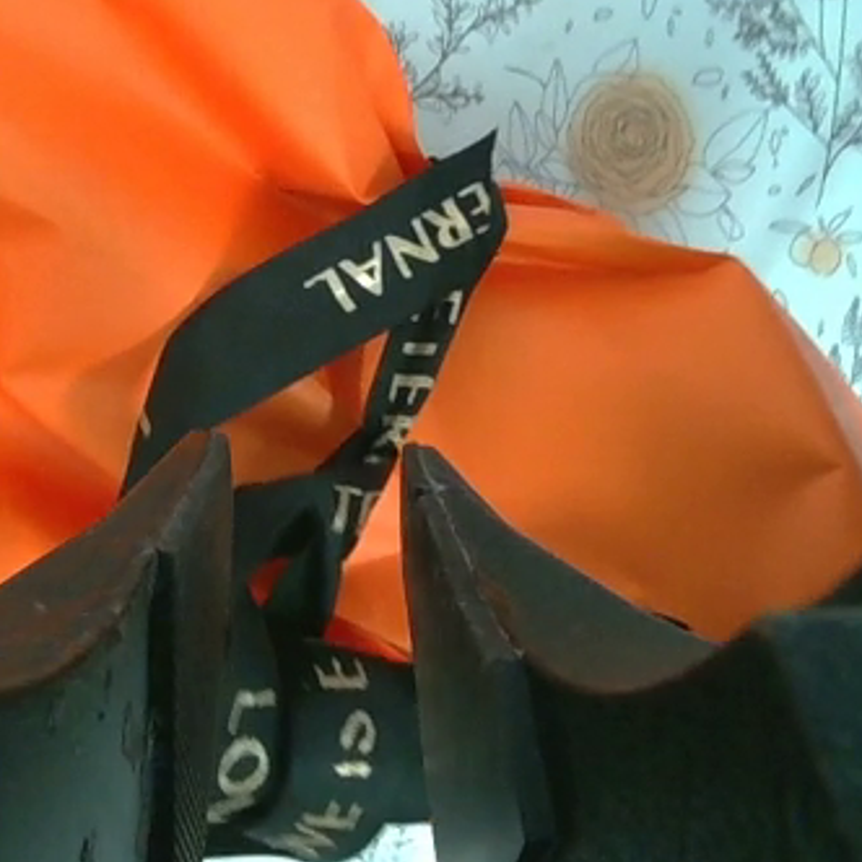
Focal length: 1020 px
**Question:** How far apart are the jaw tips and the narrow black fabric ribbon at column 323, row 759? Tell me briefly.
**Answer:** Estimated at 7.3 cm.

